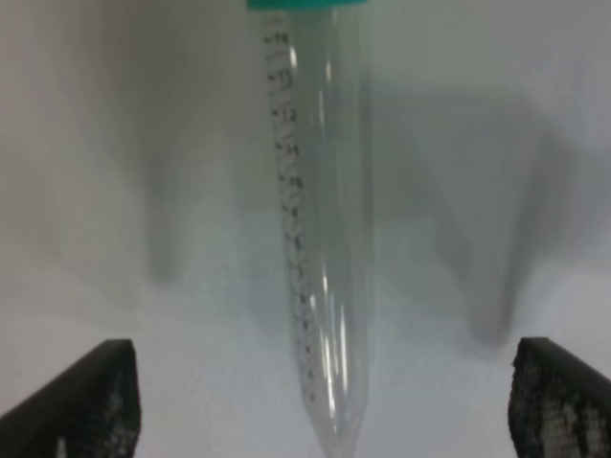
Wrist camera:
(1) Is the spot at pixel (31,84) nearer to the point the photo was taken from than the spot at pixel (202,341)?
Solution: Yes
(2) Is the spot at pixel (275,371) nearer to the point the photo was taken from than the spot at pixel (342,136)?
Solution: No
(3) Not the pixel distance, the real one: how far is the spot at pixel (506,98) from the spot at pixel (105,158)?
Solution: They're about 0.082 metres apart.
(4) From the camera, how far is the spot at pixel (105,158)?
Solution: Roughly 0.124 metres from the viewpoint.
